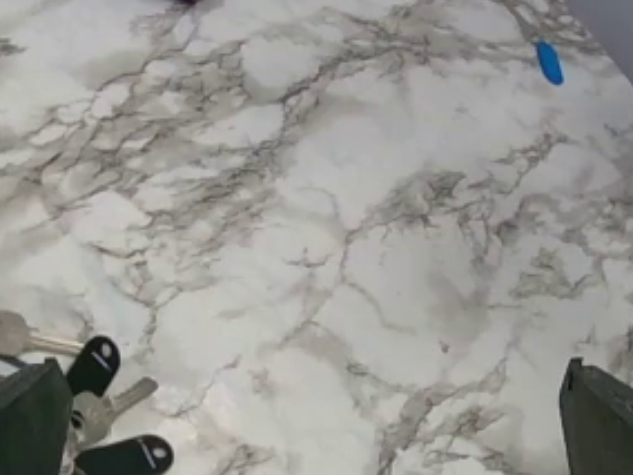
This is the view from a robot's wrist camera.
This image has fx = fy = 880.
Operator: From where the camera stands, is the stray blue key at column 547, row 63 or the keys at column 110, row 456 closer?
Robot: the keys
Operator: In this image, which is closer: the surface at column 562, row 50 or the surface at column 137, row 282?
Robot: the surface at column 137, row 282
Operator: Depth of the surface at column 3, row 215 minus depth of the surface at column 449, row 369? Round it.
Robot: -8cm
